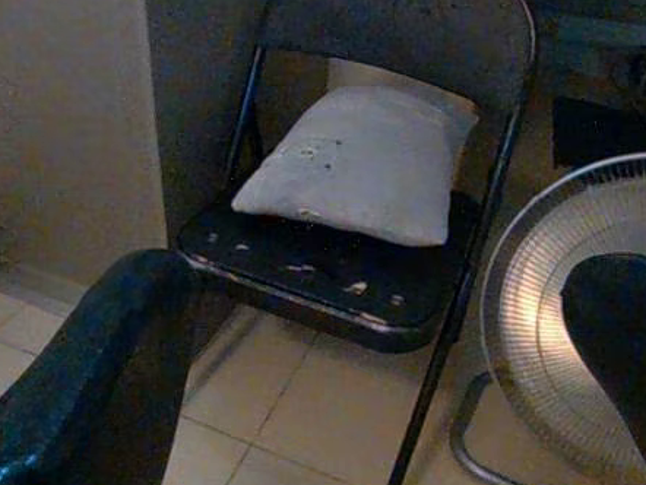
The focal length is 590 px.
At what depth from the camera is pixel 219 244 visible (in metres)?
0.794

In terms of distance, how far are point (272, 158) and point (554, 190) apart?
382mm

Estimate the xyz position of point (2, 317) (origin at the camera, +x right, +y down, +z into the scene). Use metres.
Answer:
(-0.611, 0.142, 1.161)

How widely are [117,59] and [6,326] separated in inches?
24.66

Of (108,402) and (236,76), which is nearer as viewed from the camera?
(108,402)

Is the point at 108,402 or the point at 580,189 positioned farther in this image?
the point at 580,189

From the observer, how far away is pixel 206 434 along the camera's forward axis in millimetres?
974

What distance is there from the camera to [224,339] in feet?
3.725

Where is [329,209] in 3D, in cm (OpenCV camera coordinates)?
(0.8, -4.2, 75.1)

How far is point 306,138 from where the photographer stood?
2.693ft

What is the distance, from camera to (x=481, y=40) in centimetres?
77.0

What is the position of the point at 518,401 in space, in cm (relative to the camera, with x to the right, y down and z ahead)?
(27.2, 22.1, 82.5)

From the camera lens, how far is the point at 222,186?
3.073ft

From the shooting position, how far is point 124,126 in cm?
84.6

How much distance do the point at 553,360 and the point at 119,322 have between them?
0.812 metres

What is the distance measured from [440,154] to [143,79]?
411 millimetres

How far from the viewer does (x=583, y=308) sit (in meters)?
0.096

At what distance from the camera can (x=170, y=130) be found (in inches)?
32.45

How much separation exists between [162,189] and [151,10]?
250 millimetres

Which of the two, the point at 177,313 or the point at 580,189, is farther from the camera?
the point at 580,189

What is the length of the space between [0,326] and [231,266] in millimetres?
628
